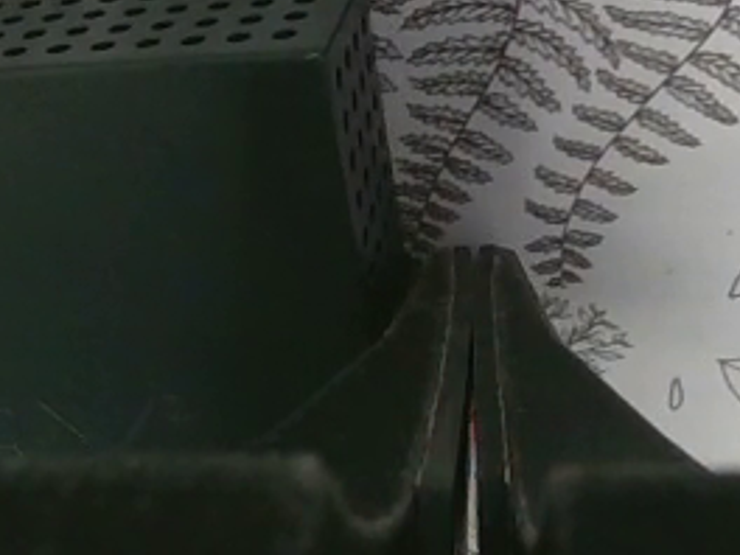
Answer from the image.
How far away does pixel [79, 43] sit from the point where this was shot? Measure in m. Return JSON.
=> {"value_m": 0.12}
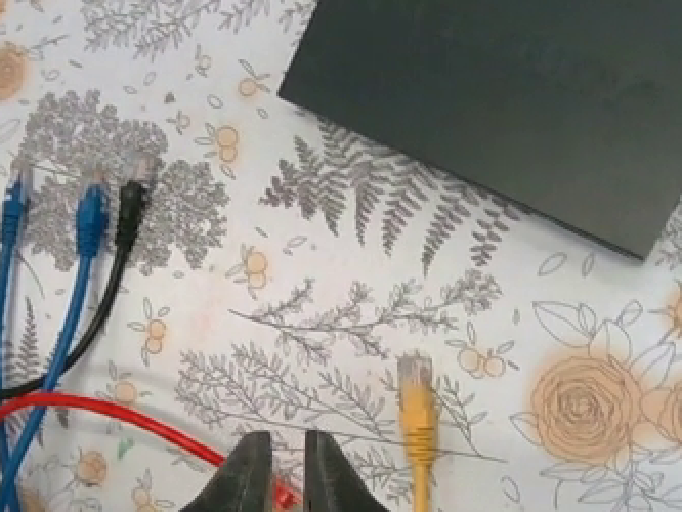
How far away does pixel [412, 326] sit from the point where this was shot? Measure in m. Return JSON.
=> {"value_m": 0.34}
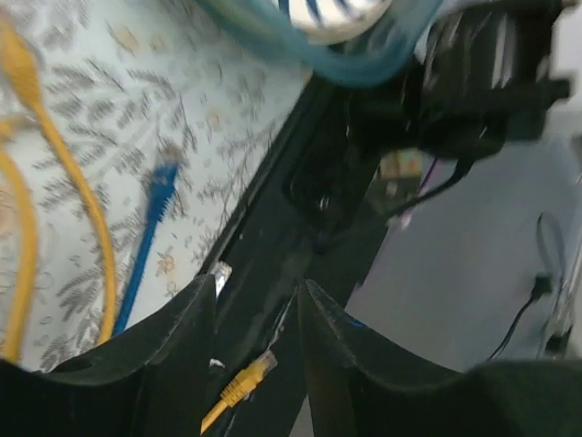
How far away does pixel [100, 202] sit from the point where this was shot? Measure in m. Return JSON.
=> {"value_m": 0.23}
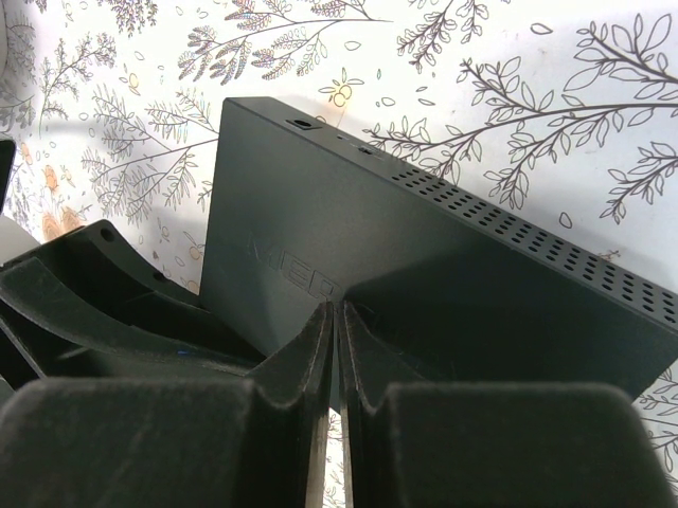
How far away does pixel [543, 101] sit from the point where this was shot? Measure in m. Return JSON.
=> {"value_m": 0.12}
